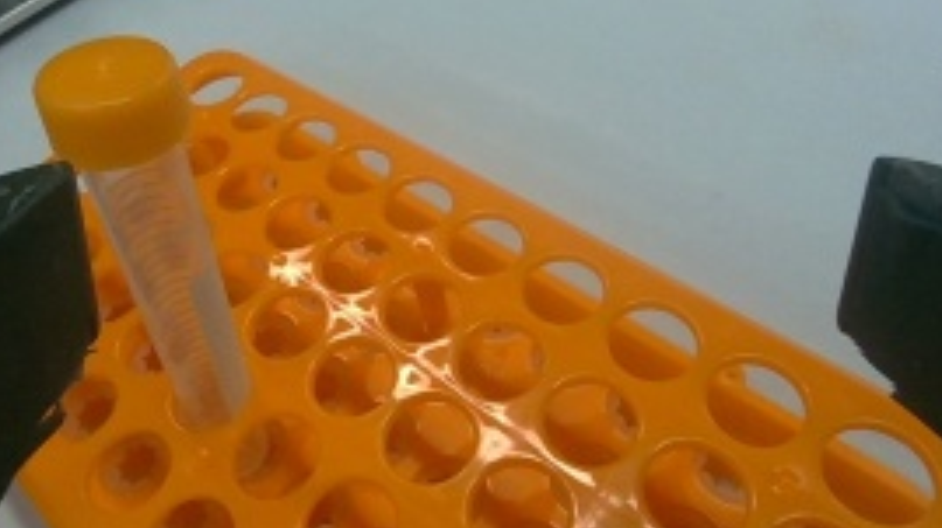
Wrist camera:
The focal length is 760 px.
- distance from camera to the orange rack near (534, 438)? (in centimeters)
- 14.8 cm.
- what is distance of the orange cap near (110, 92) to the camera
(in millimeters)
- 107 mm.
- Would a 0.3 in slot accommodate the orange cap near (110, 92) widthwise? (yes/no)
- No.
